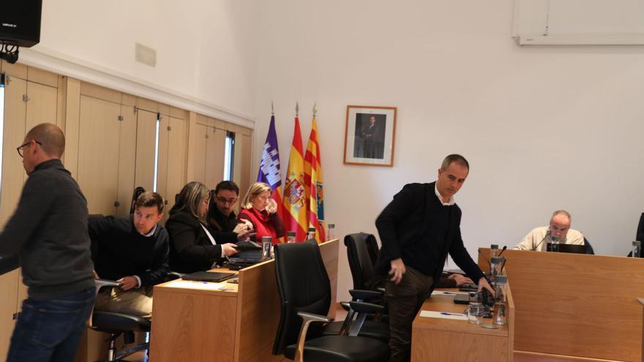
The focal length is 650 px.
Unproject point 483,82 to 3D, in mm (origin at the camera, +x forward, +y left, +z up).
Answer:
(7473, -1859, 1138)

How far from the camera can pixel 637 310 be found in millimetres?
5371

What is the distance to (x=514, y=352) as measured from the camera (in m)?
5.52

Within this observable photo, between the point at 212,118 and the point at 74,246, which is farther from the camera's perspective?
the point at 212,118

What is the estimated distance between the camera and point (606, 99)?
23.5ft

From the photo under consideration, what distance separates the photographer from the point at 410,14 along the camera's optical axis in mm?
7676

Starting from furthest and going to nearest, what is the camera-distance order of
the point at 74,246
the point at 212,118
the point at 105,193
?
the point at 212,118, the point at 105,193, the point at 74,246

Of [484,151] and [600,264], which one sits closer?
[600,264]

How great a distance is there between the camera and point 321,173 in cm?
787

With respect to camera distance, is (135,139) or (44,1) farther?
(135,139)

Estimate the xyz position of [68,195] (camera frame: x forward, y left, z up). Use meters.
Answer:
(2.67, 1.04, -0.06)

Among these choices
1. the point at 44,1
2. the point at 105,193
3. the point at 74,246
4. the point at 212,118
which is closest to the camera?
the point at 74,246

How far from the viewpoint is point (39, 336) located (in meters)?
2.59

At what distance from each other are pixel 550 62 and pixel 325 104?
2.63m

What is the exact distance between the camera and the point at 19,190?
13.3 ft

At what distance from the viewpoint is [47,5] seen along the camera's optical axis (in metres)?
4.18

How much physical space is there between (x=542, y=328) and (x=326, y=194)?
3.18m

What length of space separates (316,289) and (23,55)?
2.30 metres

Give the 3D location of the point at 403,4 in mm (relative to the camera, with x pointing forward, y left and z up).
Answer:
(7691, -968, 2100)

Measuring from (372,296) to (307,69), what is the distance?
428 centimetres

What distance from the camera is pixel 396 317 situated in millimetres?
3633

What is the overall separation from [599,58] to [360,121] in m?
2.75

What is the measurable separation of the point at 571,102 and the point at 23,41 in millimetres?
5742
